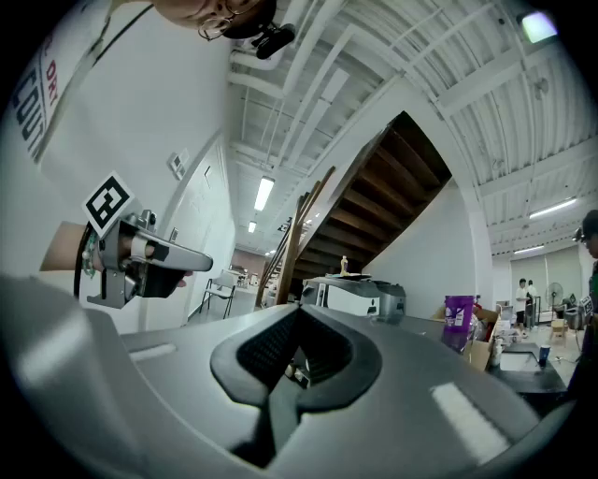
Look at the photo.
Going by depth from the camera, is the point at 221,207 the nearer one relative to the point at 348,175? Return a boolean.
False
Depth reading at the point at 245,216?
378 centimeters
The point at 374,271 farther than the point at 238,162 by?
39 centimeters
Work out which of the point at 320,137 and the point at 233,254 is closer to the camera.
The point at 320,137
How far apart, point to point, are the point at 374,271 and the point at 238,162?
263 centimeters
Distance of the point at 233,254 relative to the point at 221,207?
183 centimeters
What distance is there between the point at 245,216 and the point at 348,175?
317 centimeters
